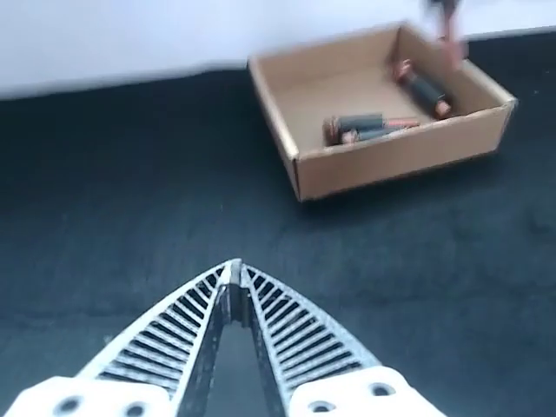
How far is the point at [109, 255] from where the picture was taken, in m?
Around 0.255 m.
Need the farther of the black bench at pixel [105, 192] and the point at [422, 52] from the camera.
Looks like the point at [422, 52].
Out of the point at [239, 393] and the point at [330, 182], which one is the farther away?
It would be the point at [330, 182].
Guess how far the point at [327, 306] is from the lens. (in m)
Roughly 0.216 m.
Depth-wise, the point at [450, 252] or the point at [462, 132]: which comes first?
I'd say the point at [450, 252].
